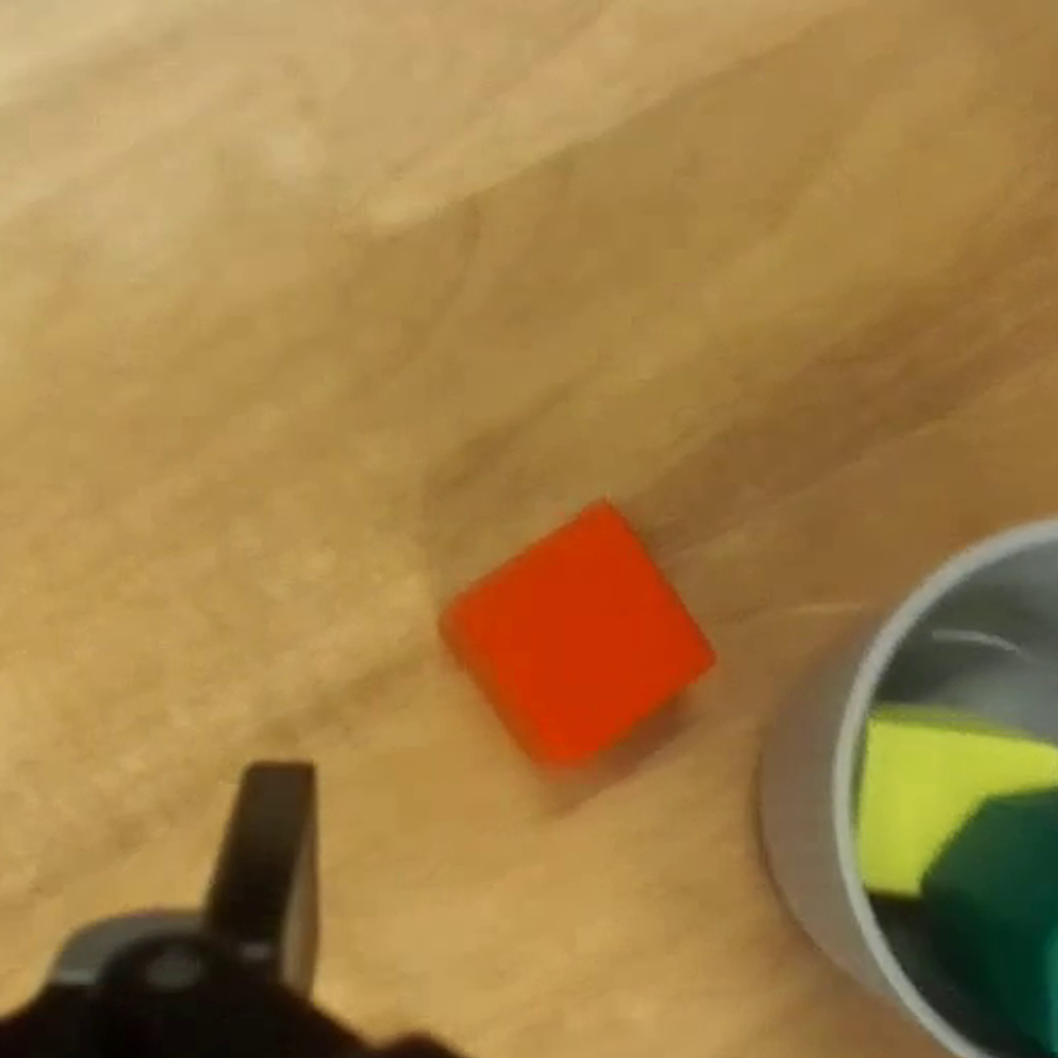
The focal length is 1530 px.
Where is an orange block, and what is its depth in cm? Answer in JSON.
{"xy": [573, 636], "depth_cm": 25.1}
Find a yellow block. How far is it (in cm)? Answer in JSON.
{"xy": [946, 762], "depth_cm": 25.1}
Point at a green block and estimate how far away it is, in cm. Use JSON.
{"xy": [1029, 870], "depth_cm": 22.4}
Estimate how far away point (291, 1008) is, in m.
0.110
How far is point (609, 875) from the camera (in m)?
0.278
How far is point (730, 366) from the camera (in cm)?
28.8
